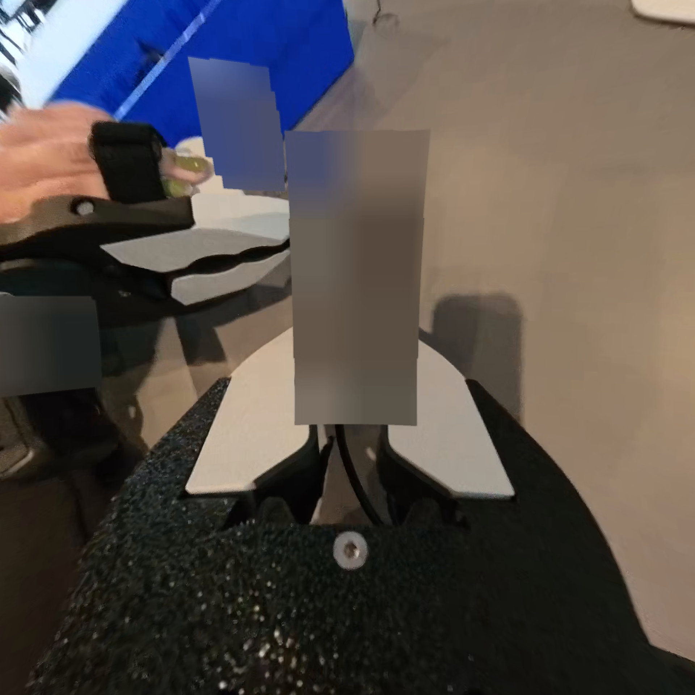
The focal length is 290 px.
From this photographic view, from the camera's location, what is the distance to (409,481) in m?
0.069

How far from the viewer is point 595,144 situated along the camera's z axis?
175 mm

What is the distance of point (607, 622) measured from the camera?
0.045 m

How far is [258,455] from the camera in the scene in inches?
2.73

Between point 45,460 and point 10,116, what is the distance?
0.163m

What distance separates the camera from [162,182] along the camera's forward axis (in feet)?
0.422

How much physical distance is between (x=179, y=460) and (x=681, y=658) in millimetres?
187

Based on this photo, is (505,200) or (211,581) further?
(505,200)

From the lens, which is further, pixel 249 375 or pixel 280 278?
pixel 280 278

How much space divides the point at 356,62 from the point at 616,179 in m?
0.268

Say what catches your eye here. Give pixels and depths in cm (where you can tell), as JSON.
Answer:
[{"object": "black cable", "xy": [351, 477]}, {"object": "blue sleeve", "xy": [210, 41], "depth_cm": 21.2}, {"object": "beige table", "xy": [564, 188], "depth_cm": 17.5}]

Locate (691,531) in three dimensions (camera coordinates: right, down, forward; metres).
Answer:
(0.135, 0.073, 0.115)

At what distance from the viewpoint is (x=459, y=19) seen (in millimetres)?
252

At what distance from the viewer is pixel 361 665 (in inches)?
1.52

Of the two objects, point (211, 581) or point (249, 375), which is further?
point (249, 375)

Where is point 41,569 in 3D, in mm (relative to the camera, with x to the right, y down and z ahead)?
(-178, 129, 170)

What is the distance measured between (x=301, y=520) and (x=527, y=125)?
29.4 centimetres

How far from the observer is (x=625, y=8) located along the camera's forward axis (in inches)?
7.65
